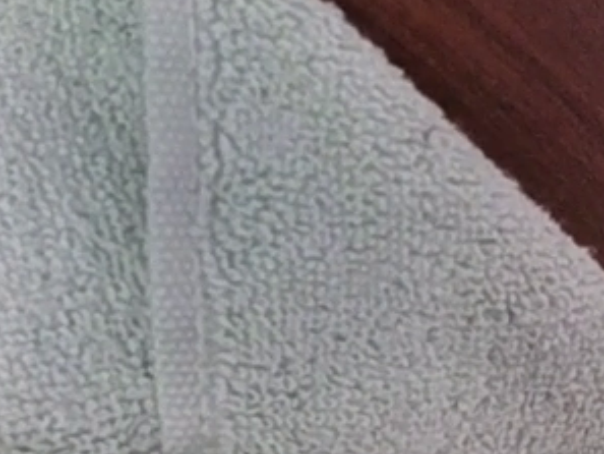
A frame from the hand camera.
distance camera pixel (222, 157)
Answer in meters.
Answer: The camera is 0.083 m from pixel (222, 157).
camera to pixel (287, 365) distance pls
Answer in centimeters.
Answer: 8.7 cm, roughly.
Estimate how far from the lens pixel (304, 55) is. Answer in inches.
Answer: Maybe 3.3 in.
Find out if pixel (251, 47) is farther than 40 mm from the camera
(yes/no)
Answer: yes
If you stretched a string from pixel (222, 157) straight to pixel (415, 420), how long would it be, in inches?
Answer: Roughly 1.7 in in a straight line.
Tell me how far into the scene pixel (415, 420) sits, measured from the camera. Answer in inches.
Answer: Roughly 3.6 in.
